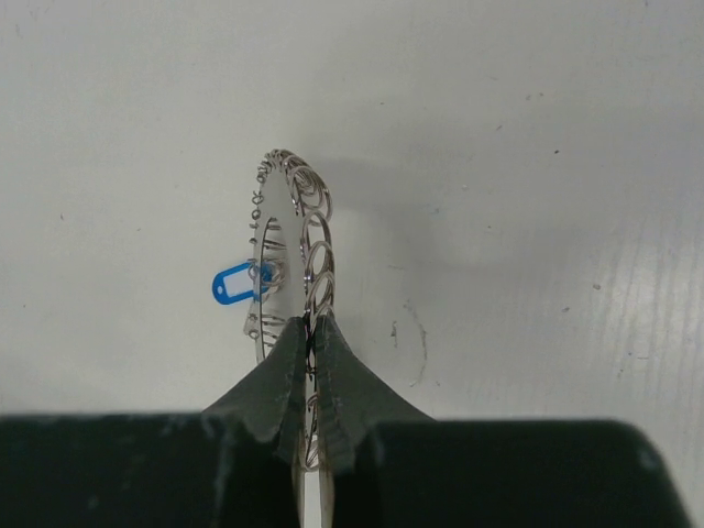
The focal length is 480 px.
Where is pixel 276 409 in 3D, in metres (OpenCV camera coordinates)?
(-0.012, 0.024, 0.077)

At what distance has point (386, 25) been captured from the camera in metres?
0.262

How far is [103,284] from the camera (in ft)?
1.202

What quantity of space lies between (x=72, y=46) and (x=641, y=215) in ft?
1.380

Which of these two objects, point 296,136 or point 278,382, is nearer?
point 278,382

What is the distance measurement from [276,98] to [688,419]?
10.53 inches

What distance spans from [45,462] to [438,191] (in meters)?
0.238

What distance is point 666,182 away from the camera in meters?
0.213

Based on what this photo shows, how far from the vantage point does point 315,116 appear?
0.282 m

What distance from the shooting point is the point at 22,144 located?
1.335 ft

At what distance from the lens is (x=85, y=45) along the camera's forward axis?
36.6cm

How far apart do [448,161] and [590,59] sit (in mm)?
75

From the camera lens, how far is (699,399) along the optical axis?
0.210 meters

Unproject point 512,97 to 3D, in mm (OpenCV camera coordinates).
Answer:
(77, -81, 237)

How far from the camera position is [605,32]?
220mm

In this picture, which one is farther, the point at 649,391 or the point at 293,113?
the point at 293,113

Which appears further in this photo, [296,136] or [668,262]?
[296,136]
